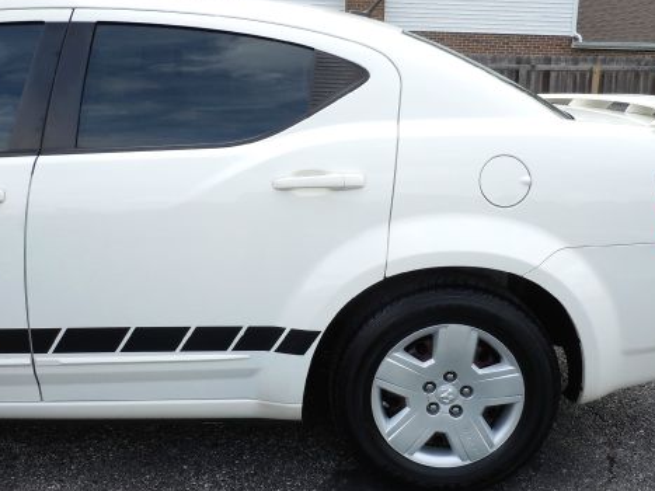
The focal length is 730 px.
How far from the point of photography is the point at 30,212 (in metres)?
2.28

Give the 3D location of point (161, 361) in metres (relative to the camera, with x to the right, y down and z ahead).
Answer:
(-0.54, 0.37, 2.39)

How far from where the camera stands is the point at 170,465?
276 cm

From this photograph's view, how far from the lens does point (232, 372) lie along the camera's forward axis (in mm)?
2417

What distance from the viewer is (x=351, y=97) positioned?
2379mm

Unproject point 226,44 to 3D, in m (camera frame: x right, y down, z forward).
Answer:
(-0.33, -0.67, 2.43)

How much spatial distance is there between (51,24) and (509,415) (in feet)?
6.60

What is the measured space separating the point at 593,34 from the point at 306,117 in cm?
1785

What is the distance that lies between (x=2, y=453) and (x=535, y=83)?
12480mm

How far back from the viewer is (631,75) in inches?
531

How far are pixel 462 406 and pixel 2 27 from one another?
198 cm

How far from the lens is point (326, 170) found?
2297mm

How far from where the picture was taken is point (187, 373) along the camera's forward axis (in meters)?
2.41

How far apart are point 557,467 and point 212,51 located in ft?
6.43

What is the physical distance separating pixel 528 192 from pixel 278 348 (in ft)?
3.10

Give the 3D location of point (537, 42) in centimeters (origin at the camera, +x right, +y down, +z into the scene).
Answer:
(486, -468, 1684)

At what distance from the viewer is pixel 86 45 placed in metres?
2.41

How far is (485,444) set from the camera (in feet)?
8.16
